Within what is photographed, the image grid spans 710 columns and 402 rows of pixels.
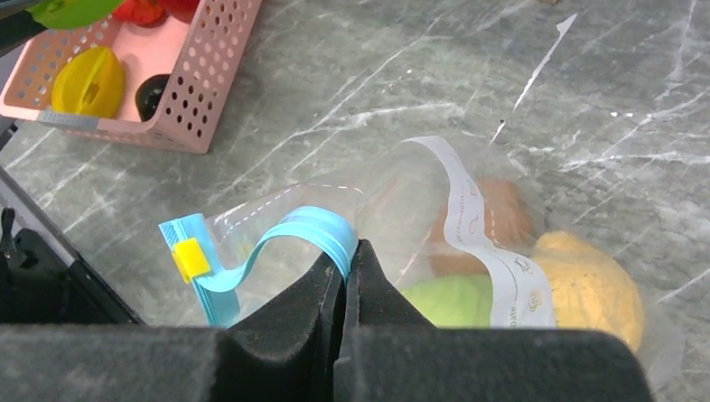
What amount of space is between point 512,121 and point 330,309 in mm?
335

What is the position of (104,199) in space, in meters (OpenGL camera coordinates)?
(-0.260, 0.001, -0.511)

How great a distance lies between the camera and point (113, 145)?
1.747 feet

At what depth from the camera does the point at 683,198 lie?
0.330 meters

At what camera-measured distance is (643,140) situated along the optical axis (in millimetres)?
350

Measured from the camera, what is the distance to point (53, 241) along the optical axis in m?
0.509

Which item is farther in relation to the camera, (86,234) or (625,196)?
(86,234)

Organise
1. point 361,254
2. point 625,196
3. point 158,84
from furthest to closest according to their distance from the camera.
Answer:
point 158,84 > point 625,196 > point 361,254

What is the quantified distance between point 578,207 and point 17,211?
573mm

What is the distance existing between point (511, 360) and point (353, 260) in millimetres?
92

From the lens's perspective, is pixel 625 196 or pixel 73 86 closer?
pixel 625 196

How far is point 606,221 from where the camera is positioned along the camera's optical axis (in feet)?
1.122

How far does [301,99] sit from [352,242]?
1.156 ft

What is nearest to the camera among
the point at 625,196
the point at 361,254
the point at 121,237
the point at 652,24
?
the point at 361,254

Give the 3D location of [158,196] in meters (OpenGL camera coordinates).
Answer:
(-0.195, 0.005, -0.488)

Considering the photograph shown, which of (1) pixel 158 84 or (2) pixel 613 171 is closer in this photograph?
(2) pixel 613 171

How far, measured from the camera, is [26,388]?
0.032m

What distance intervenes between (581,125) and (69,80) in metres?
0.500

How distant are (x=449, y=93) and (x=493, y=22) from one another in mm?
77

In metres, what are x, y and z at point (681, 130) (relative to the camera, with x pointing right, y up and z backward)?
(0.238, 0.051, -0.343)

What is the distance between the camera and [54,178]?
0.548 metres

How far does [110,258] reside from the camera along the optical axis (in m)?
0.484

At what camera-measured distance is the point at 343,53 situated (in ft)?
1.529
